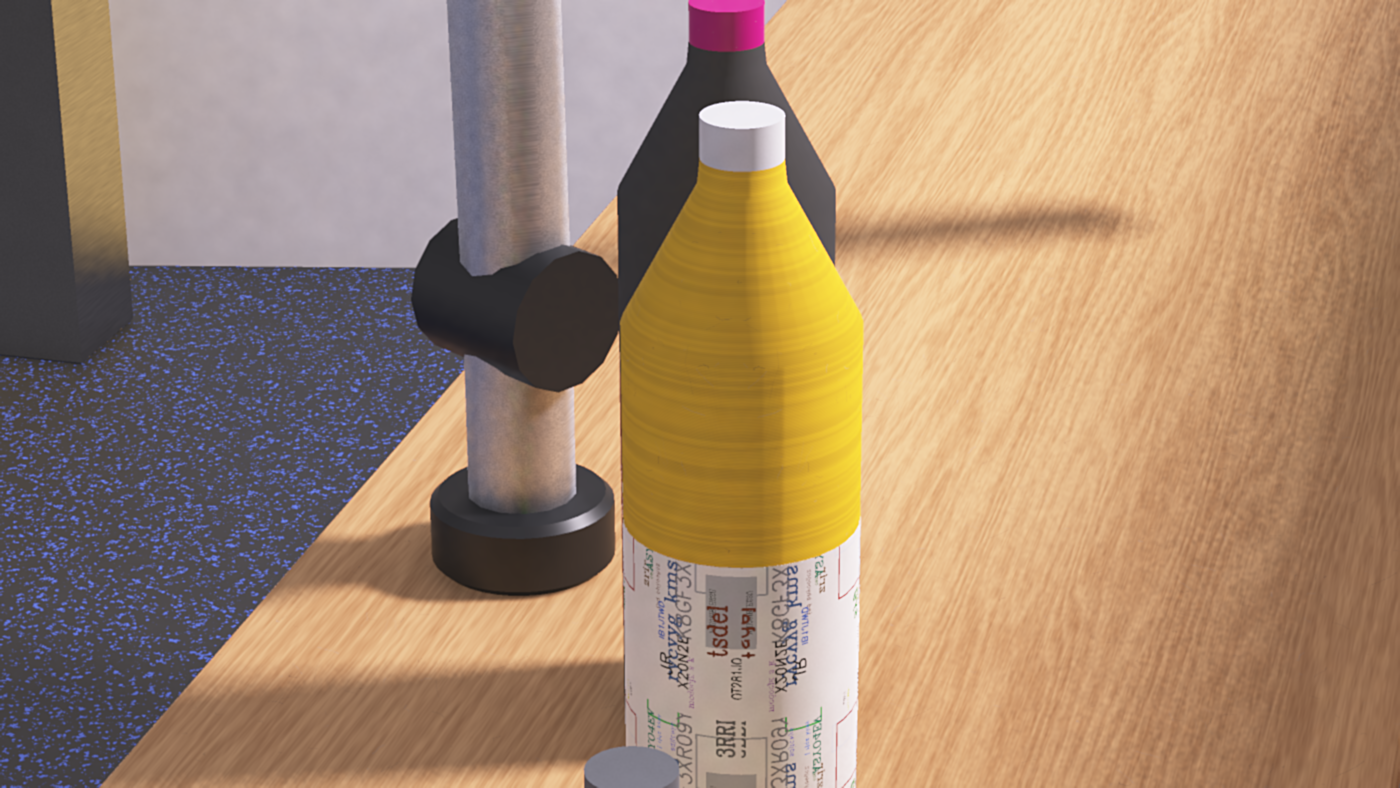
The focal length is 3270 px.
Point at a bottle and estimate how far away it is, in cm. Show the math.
Location: (743, 480)
Opposite edges: (622, 445), (861, 445)
Size in the image = 861 - 622 = 239 px
Actual size ~ 8.6 cm
Distance from the camera = focal length * actual size / size in the image = 3270 * 8.6 / 239 = 117.7 cm
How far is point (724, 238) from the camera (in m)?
1.147
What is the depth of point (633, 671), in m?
1.219
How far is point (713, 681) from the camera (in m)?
1.192
